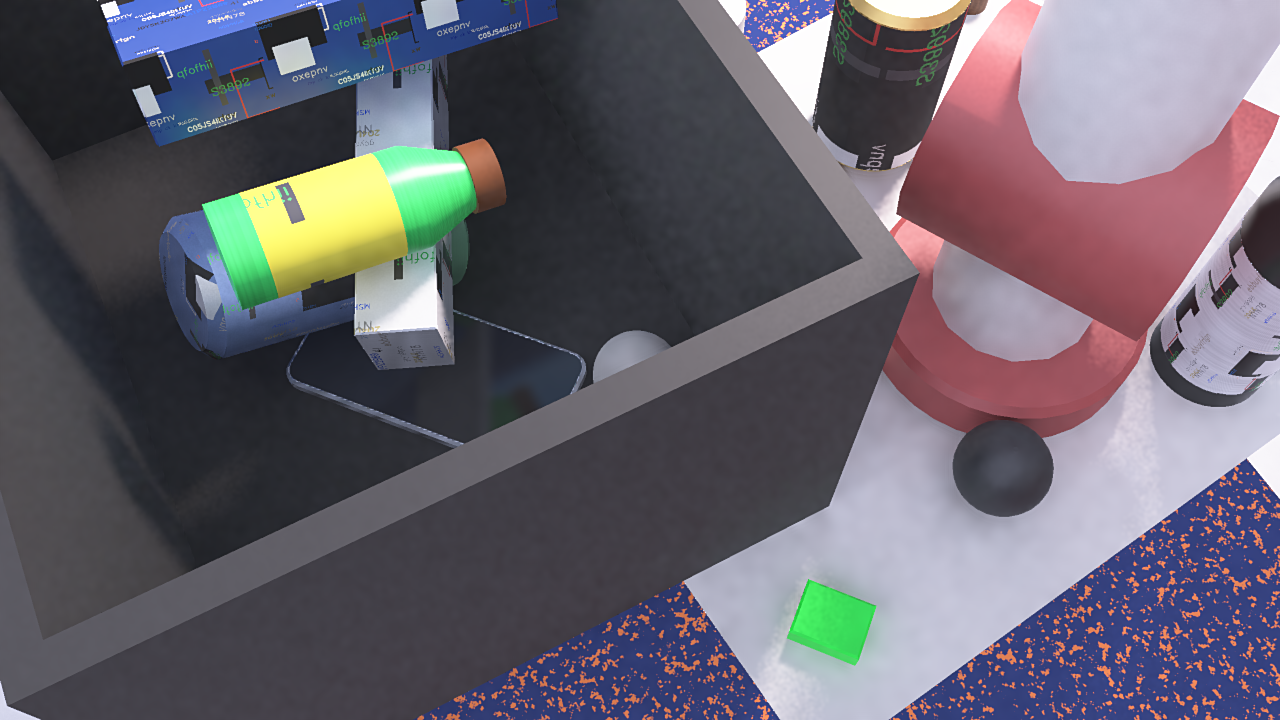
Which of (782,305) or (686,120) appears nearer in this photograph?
(782,305)

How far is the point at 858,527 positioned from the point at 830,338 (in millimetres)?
206

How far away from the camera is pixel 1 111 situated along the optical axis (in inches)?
23.72

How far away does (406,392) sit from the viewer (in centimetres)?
59.9

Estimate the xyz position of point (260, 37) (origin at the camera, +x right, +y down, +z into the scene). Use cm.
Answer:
(-15.1, -12.8, 46.6)

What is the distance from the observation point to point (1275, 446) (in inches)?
51.37

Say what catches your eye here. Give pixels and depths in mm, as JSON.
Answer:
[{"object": "ball", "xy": [1003, 468], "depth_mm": 542}, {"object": "bottle", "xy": [349, 216], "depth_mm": 473}]

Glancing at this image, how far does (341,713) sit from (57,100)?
38.8cm

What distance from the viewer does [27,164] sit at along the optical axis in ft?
1.987

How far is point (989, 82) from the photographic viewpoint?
46.7cm

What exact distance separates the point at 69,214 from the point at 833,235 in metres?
0.461

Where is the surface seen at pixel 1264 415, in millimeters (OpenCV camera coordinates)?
(320, 28, 602)

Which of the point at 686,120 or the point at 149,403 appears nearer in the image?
the point at 686,120

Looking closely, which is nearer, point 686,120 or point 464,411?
point 686,120

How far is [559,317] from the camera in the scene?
62.8 centimetres

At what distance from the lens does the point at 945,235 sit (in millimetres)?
512

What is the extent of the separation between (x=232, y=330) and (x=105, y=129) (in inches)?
8.90

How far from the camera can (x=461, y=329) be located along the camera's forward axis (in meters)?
0.615
